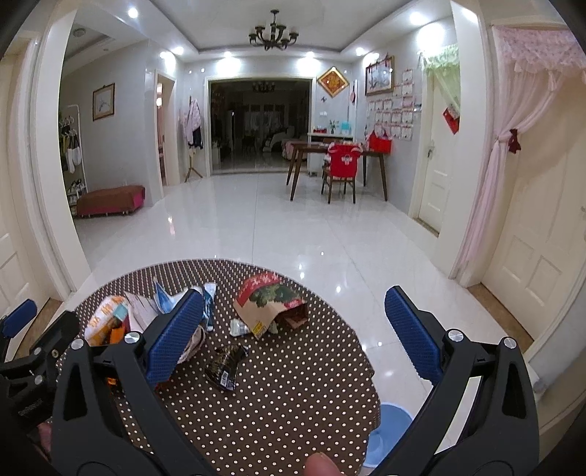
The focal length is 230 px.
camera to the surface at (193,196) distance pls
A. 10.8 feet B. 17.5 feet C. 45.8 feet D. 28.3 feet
A.
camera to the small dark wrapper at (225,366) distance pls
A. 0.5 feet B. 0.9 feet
B.
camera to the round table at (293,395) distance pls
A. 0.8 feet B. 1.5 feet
A.
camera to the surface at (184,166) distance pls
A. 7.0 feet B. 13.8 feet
B.
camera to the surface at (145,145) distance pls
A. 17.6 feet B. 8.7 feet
B.
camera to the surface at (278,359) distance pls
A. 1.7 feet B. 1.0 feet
B.
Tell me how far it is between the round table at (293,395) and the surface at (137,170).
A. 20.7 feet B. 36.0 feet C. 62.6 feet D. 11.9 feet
D.
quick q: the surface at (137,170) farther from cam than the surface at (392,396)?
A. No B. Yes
B.
